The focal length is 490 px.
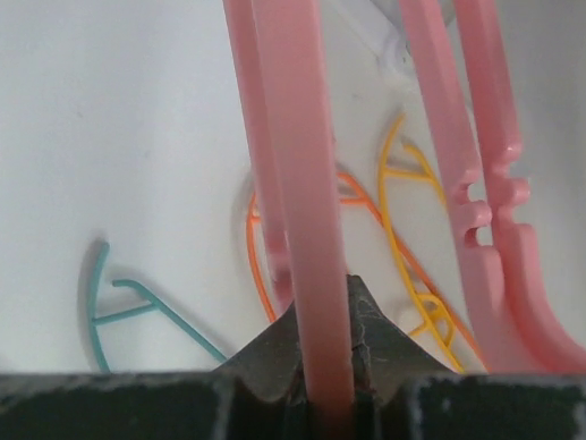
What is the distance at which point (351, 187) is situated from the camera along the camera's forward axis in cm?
50.3

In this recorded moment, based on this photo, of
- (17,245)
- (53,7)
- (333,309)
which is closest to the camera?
(333,309)

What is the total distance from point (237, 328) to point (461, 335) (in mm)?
229

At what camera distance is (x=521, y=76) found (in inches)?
21.51

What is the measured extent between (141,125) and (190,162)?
0.198 feet

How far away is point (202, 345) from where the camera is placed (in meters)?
0.47

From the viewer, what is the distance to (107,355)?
45.8 centimetres

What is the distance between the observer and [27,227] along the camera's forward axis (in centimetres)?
46.9

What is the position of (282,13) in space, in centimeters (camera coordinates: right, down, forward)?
(-0.1, -2.5, 6.0)

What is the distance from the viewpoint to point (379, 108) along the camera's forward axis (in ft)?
1.71

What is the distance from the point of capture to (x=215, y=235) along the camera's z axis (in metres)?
0.48

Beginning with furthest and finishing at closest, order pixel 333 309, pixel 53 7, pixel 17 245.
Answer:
pixel 53 7, pixel 17 245, pixel 333 309

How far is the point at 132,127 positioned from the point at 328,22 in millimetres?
235

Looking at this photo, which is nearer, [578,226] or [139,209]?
[139,209]

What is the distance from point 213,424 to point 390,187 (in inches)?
19.29

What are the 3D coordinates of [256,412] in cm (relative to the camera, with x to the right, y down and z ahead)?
(-0.3, 1.6, 4.0)

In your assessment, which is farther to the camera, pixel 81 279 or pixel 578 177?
pixel 578 177

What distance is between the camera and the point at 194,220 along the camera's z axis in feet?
1.59

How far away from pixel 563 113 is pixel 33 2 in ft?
1.90

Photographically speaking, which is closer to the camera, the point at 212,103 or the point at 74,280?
the point at 74,280

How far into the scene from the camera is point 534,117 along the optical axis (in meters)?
0.54

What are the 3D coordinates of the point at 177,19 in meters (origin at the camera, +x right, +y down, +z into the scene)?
(-0.117, -0.205, 0.513)

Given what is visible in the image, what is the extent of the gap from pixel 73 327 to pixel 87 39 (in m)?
0.28
